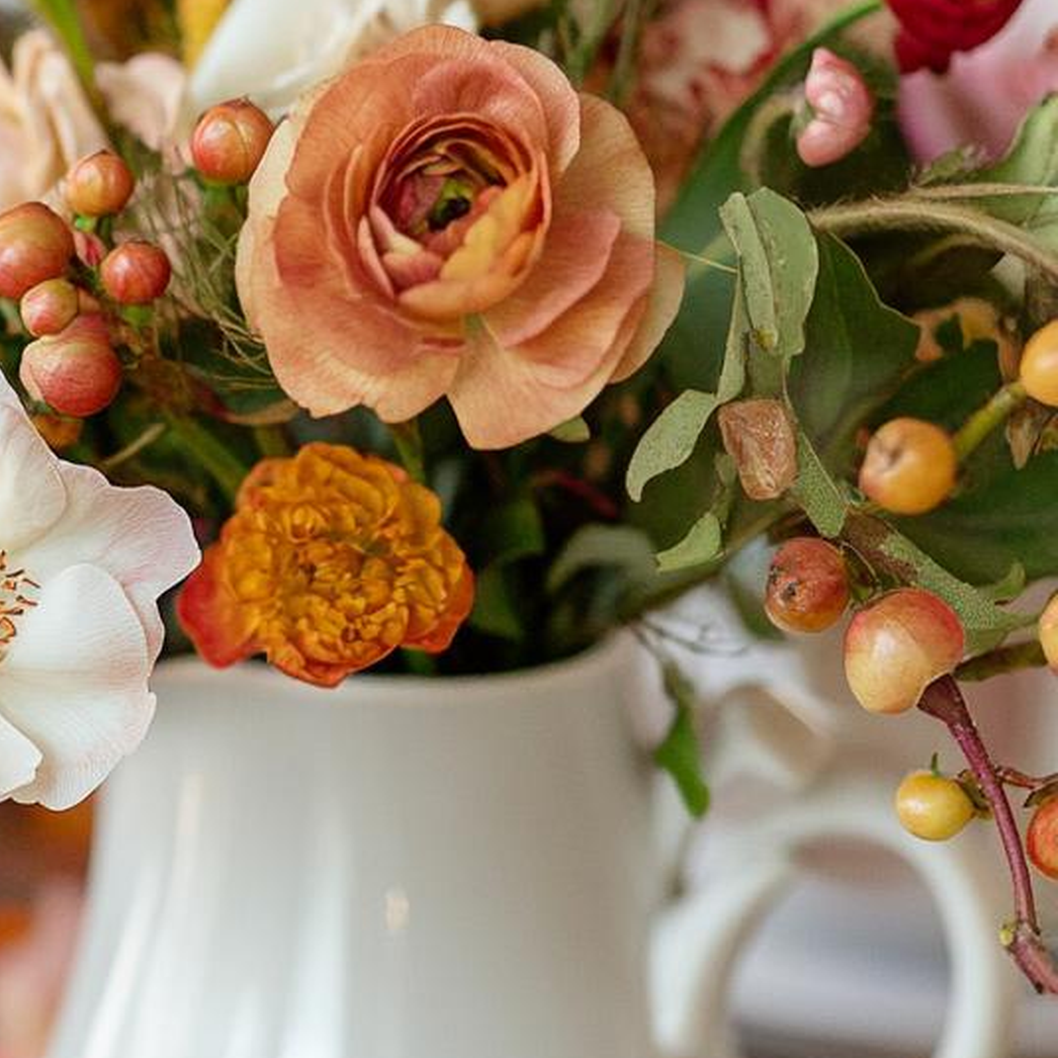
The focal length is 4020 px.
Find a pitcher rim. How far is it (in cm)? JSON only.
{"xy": [402, 685], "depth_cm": 72.3}
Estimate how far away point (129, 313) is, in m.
0.643
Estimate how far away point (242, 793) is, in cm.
74.6
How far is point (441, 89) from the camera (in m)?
0.615
